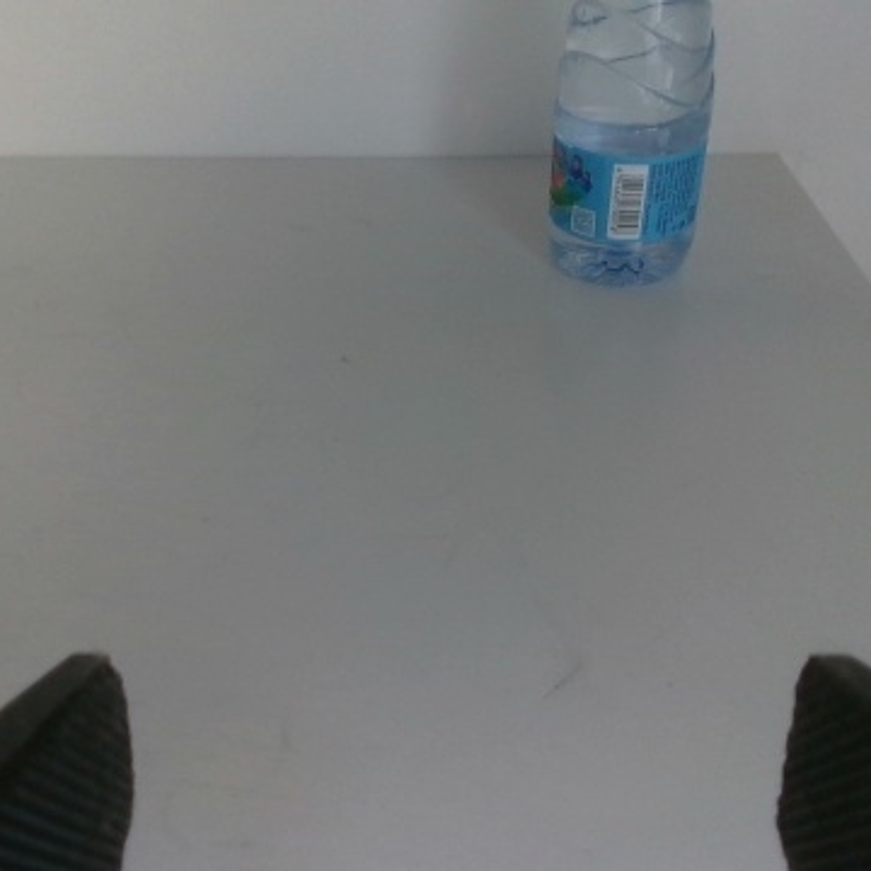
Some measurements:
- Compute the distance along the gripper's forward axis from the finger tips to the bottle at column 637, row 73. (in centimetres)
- The remaining forward travel before the fingers are even with the bottle at column 637, row 73 is 35.1 cm.
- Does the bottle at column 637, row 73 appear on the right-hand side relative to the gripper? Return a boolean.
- True
